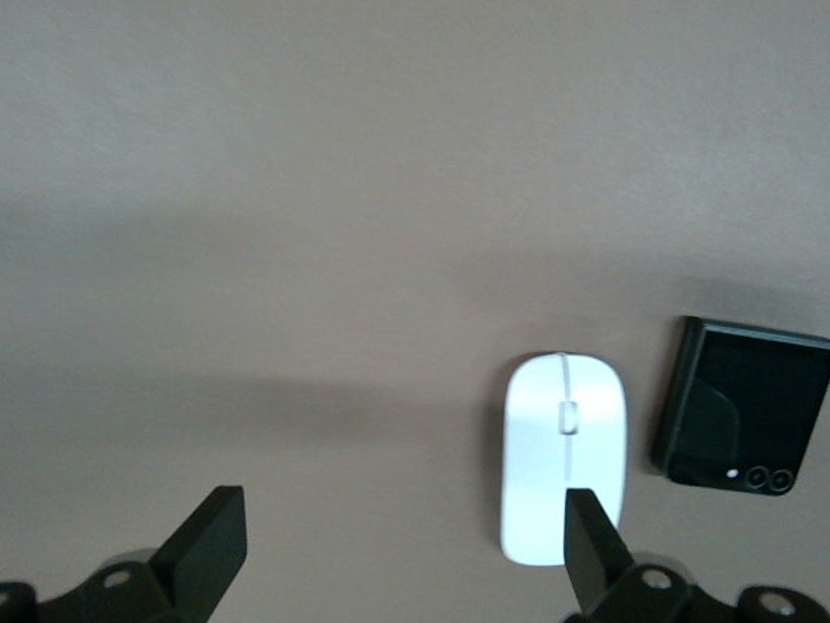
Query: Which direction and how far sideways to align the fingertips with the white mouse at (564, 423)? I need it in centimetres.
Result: Close to 6.6 centimetres right.
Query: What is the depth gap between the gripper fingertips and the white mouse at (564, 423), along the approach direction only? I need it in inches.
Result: The white mouse at (564, 423) is 3.2 inches ahead.
